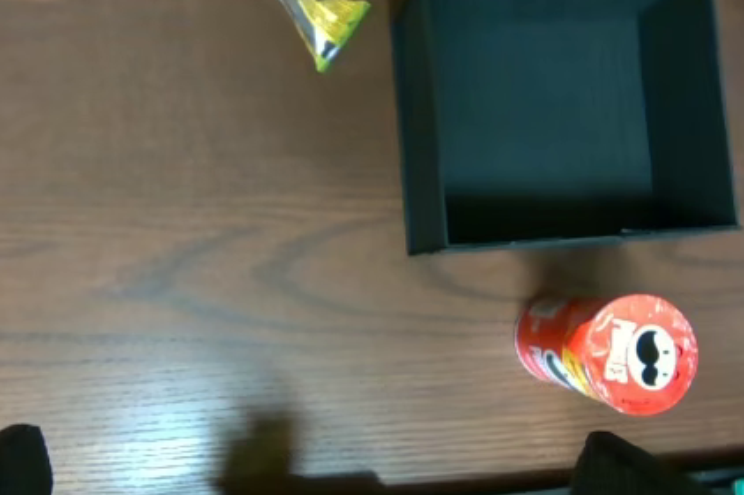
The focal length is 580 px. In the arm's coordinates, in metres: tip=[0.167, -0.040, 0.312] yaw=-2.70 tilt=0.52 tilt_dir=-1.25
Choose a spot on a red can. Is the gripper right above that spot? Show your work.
Red can: pixel (610, 349)
Where the gripper would land: (273, 326)
Gap right in the image ≈ 0.196 m
Gap up in the image ≈ -0.005 m
Image right, in the arm's axes = (cos(yaw), sin(yaw)) = (cos(-2.70), sin(-2.70)) = (-0.904, -0.427)
Image up, in the arm's axes = (-sin(yaw), cos(yaw)) = (0.427, -0.904)
Move = gap right × image right + gap up × image up = 0.196 × (-0.904, -0.427) + (-0.005) × (0.427, -0.904) = (-0.179, -0.079) m
Goal = tip + move = (0.167, -0.040) + (-0.179, -0.079) = (-0.012, -0.119) m
Distance to move = √((-0.179)² + (-0.079)²) = 0.196 m
Lined up (within 0.02 m)? 0.196 ≥ 0.02, so no
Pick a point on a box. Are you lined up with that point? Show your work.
Box: pixel (568, 147)
Where the gripper would land: (273, 326)
Gap right in the image ≈ 0.223 m
Gap up in the image ≈ 0.139 m
Image right, in the arm's axes = (cos(yaw), sin(yaw)) = (cos(-2.70), sin(-2.70)) = (-0.904, -0.427)
Image up, in the arm's axes = (-sin(yaw), cos(yaw)) = (0.427, -0.904)
Move = gap right × image right + gap up × image up = 0.223 × (-0.904, -0.427) + 0.139 × (0.427, -0.904) = (-0.142, -0.221) m
Goal = tip + move = (0.167, -0.040) + (-0.142, -0.221) = (0.025, -0.261) m
Distance to move = √((-0.142)² + (-0.221)²) = 0.263 m
Lined up (within 0.02 m)? 0.263 ≥ 0.02, so no
